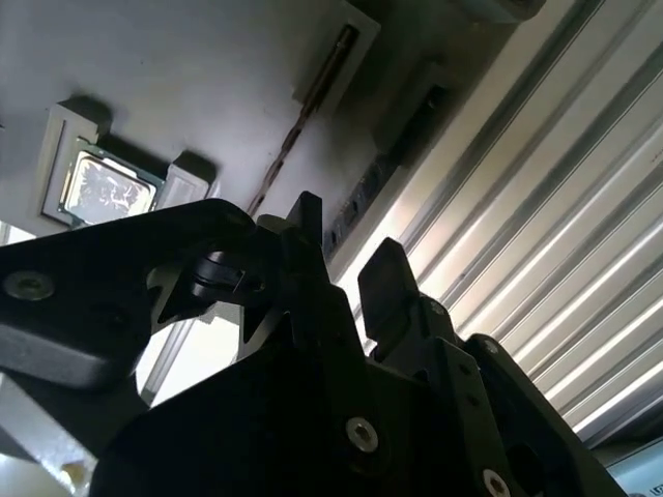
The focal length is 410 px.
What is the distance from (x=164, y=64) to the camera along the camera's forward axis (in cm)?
15.7

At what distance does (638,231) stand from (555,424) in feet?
0.511

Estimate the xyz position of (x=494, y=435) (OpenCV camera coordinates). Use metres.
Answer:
(0.030, 0.035, 0.075)

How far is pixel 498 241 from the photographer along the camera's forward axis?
0.665 feet

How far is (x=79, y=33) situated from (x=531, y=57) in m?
0.175

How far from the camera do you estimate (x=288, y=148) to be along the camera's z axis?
171 millimetres

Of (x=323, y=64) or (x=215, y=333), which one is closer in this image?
(x=323, y=64)

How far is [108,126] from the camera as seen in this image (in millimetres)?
167

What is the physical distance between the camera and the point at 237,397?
0.068m

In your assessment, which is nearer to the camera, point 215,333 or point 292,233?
point 292,233

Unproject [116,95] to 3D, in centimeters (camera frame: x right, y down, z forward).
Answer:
(-8.6, -6.1, 16.3)

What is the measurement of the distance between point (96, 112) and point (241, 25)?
69 mm

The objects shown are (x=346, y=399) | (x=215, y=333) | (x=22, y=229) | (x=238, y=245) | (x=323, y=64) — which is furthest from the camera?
(x=215, y=333)

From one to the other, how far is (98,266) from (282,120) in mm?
109

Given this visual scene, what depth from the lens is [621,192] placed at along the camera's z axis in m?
0.189

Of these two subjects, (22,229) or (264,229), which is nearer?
(264,229)

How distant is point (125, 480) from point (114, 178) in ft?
0.478

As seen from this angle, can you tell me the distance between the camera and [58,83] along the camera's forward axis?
16.0cm

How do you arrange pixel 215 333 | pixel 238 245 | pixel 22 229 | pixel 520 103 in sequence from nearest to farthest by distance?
pixel 238 245 → pixel 520 103 → pixel 22 229 → pixel 215 333

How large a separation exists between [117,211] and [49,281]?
11.8 centimetres

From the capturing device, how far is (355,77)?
0.159 m

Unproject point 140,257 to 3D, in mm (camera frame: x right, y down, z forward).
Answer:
(-38, 2, 82)

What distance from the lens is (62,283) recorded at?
0.069m
